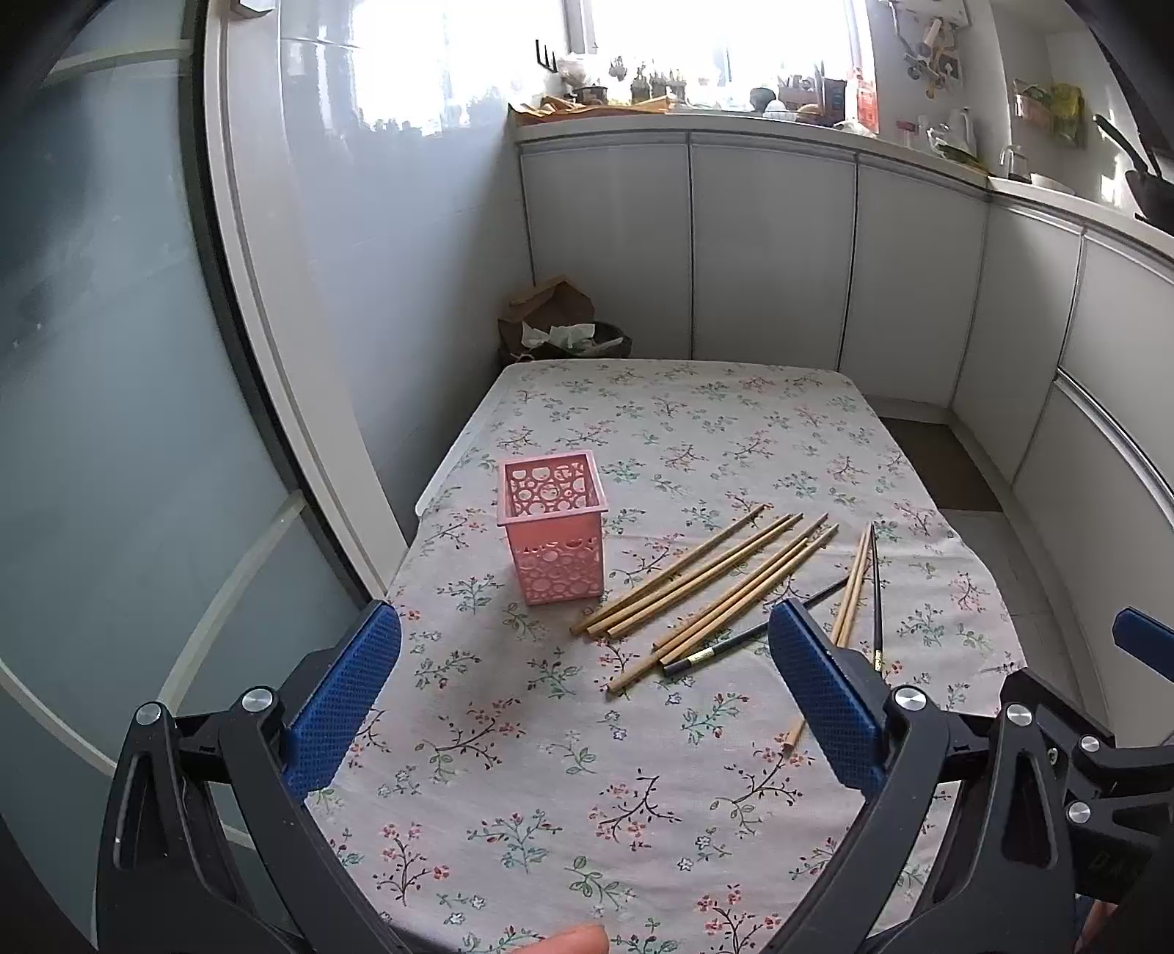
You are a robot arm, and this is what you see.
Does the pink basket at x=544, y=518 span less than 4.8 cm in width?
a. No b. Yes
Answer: a.
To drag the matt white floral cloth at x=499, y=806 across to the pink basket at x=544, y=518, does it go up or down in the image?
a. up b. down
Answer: a.
